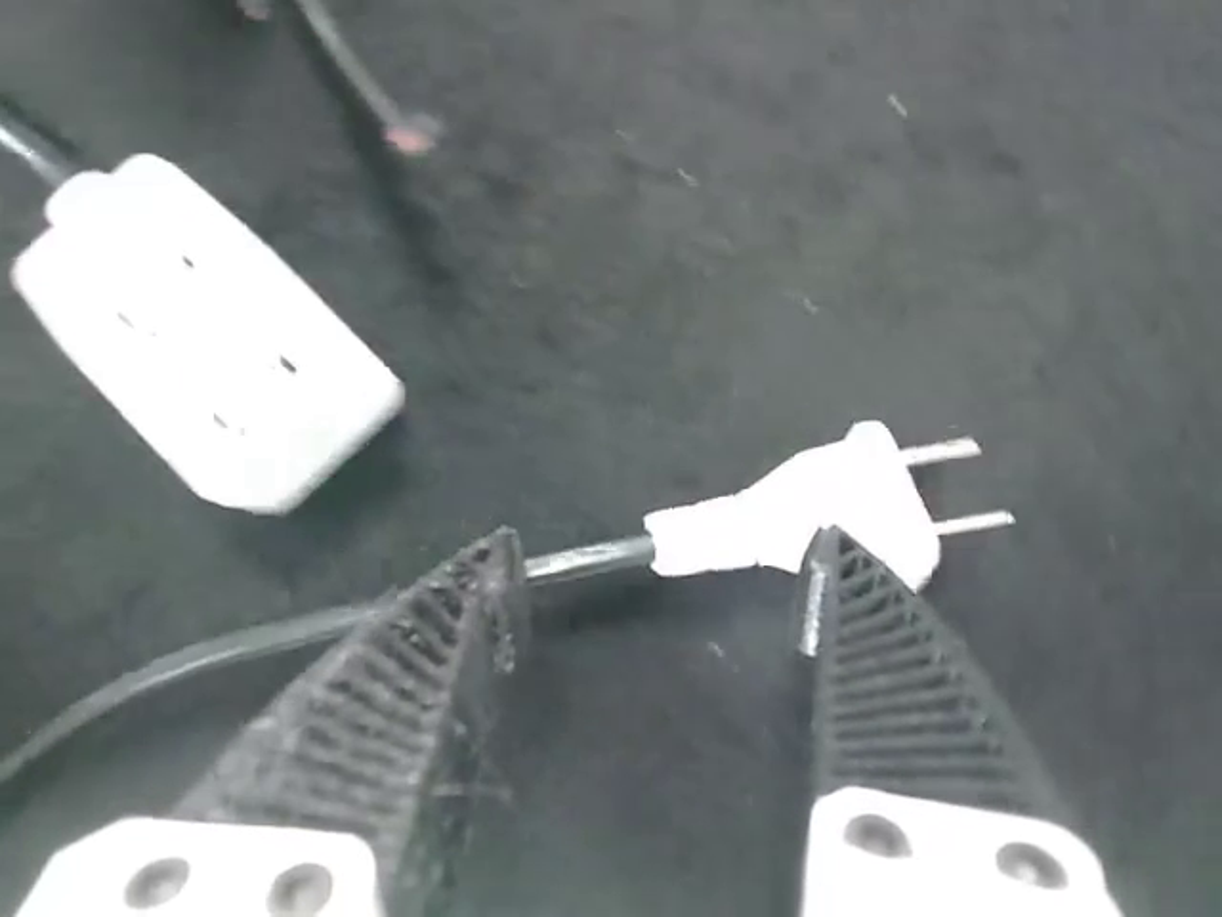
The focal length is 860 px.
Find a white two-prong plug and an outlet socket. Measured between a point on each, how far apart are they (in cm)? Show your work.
White two-prong plug: at (814, 516), depth ≈ 13.3 cm
Outlet socket: at (203, 381), depth ≈ 12.3 cm
Offset in the image plane ≈ 9.1 cm
Depth offset = 13.3 - 12.3 = 1.0 cm
Straight-line distance = sqrt(offset in the image plane^2 + depth offset^2) = sqrt(9.1^2 + 1.0^2) = 9.2 cm
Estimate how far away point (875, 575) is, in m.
0.114
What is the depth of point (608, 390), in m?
0.141
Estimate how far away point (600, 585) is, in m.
0.138
